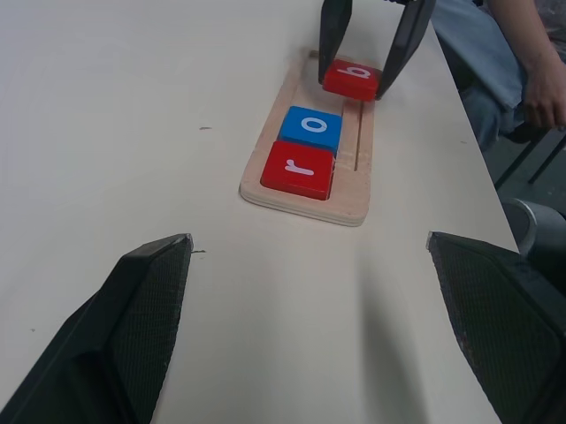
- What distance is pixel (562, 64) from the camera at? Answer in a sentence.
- In camera coordinates, pixel (562, 64) has a depth of 72.6 cm.
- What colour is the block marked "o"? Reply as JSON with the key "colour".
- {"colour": "blue"}
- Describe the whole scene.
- A wooden tray holding red and blue letter blocks sits on a pale tabletop. Dark gripper fingers at the top hold a red block over the tray, while another pair of dark jaws frames the bottom of the view. Part of a person in jeans is visible at the upper right.
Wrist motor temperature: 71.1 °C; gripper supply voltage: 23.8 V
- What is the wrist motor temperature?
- 71.1 °C
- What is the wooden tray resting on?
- A smooth, whitish tabletop
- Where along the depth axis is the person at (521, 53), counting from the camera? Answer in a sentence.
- The person at (521, 53) sits 74.6 cm from the camera.
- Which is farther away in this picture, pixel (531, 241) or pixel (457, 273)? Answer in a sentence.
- Between pixel (531, 241) and pixel (457, 273), the more distant from the lens is pixel (531, 241).
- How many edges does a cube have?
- A cube has 12 edges.
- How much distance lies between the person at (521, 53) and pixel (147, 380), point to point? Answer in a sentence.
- The distance from the person at (521, 53) to pixel (147, 380) is 94.9 cm.
